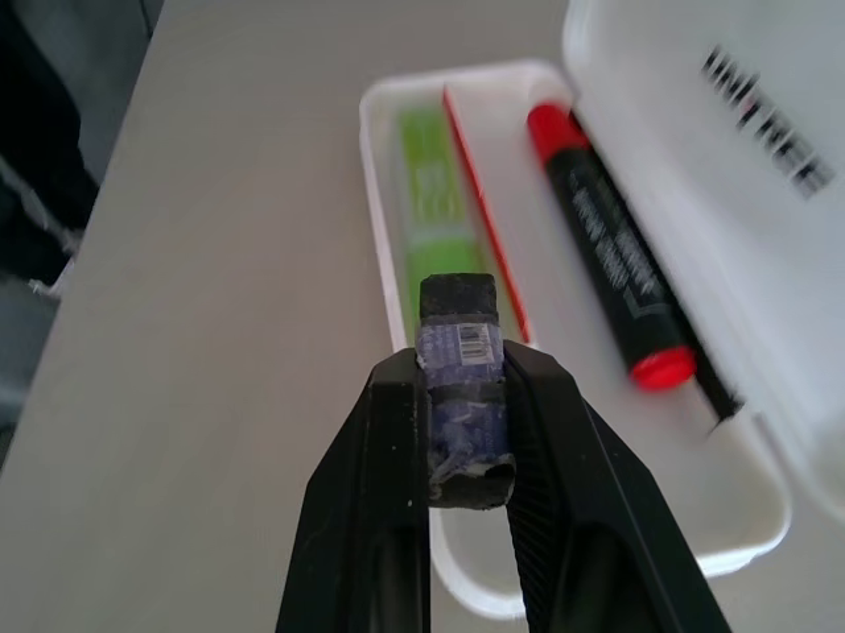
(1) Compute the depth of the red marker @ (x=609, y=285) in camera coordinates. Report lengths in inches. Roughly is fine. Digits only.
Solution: 6
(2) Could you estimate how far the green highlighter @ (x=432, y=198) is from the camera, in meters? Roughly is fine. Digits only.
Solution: 0.19
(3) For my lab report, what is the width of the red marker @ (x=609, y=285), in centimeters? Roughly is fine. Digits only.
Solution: 2
